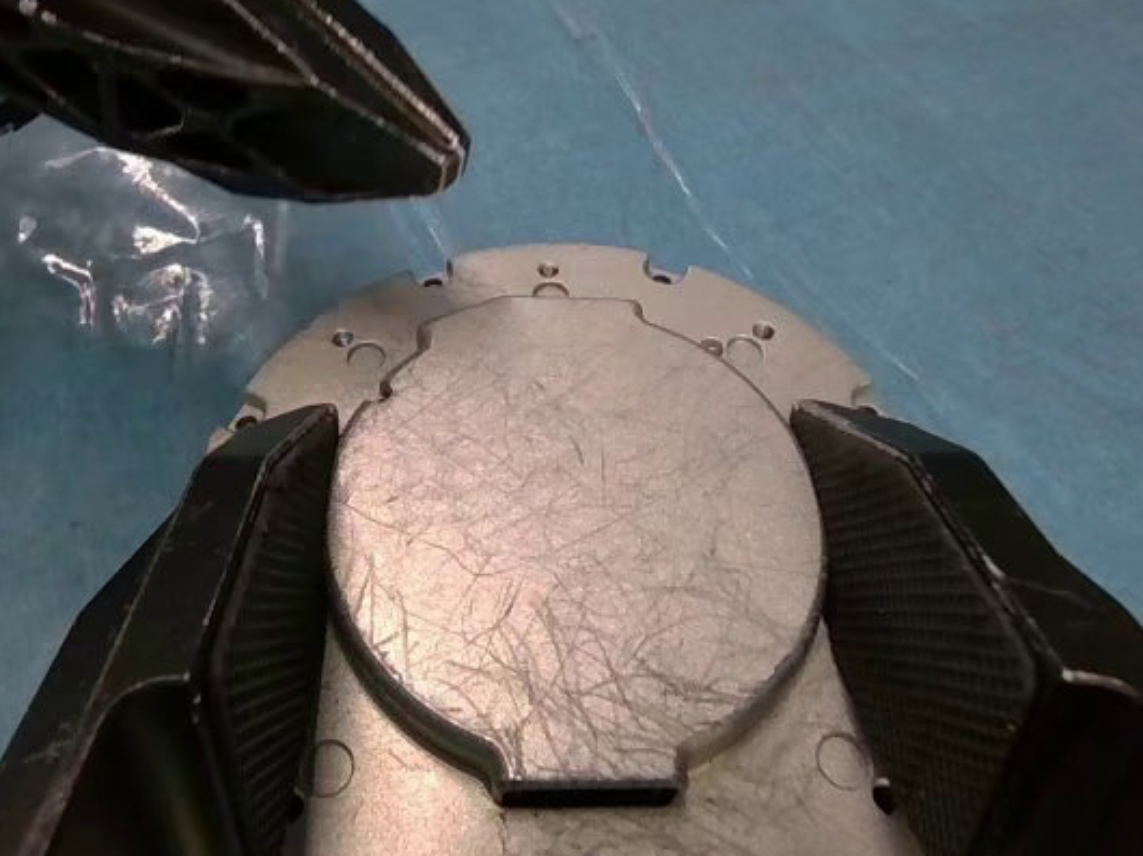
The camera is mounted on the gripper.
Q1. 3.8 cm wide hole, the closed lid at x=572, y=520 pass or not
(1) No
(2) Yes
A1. 1

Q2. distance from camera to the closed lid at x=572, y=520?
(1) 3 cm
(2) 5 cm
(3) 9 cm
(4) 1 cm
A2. 3

